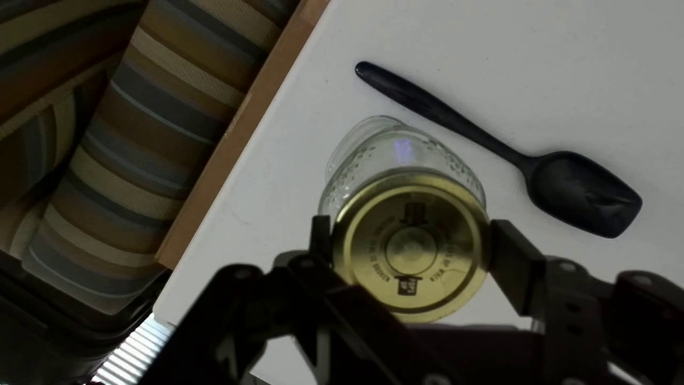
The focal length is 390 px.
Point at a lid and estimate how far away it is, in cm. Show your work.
Pixel: (412, 223)
Edges: (352, 196), (479, 286)
Size in pixels = √((479 − 352)² + (286 − 196)²) = 156 px
True size ≈ 6.2 cm
Depth = focal length × true size ÷ size in pixels = 390 × 6.2 ÷ 156 = 15.5 cm
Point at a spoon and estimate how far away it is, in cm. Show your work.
Pixel: (580, 194)
Edges: (379, 91), (633, 219)
Size in pixels = √((633 − 379)² + (219 − 91)²) = 284 px
True size ≈ 22.7 cm
Depth = focal length × true size ÷ size in pixels = 390 × 22.7 ÷ 284 = 31.2 cm
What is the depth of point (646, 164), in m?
0.333
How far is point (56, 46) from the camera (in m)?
0.383
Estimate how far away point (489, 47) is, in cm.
31.1
